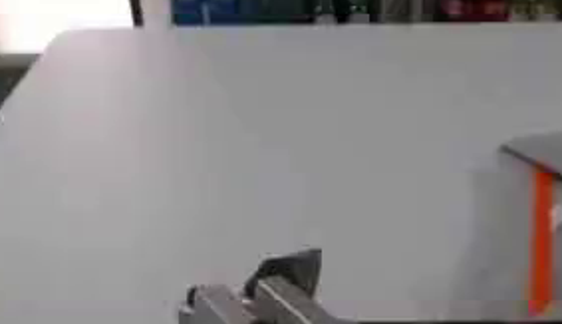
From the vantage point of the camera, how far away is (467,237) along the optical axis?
1.236 ft

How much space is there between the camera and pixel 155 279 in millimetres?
372

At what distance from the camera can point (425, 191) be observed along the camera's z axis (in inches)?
16.30

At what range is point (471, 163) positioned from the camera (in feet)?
1.426

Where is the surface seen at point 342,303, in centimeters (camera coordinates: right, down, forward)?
(3.3, 7.2, 34.5)

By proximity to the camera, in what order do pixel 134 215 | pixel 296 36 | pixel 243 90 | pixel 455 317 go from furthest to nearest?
pixel 296 36, pixel 243 90, pixel 134 215, pixel 455 317

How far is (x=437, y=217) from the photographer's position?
39.4 cm

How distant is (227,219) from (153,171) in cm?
7.3

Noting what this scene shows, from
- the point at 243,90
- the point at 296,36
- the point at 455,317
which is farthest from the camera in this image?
the point at 296,36

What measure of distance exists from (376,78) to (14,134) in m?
0.267

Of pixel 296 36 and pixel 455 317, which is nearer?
pixel 455 317

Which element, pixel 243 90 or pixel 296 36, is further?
pixel 296 36

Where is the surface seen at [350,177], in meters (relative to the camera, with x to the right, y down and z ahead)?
(0.047, 0.010, 0.431)

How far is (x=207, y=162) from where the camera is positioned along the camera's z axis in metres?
0.457

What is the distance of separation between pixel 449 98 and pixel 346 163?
12.1 cm

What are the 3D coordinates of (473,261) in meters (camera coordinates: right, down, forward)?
(0.108, 0.056, 0.361)

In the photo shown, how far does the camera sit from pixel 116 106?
526mm

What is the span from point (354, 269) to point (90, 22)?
75.24 inches

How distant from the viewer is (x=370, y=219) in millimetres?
397

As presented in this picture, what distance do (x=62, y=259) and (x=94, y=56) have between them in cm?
25.2

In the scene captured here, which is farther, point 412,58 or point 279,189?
point 412,58

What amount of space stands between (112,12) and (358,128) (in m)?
1.756

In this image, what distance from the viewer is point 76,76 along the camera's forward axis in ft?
1.866
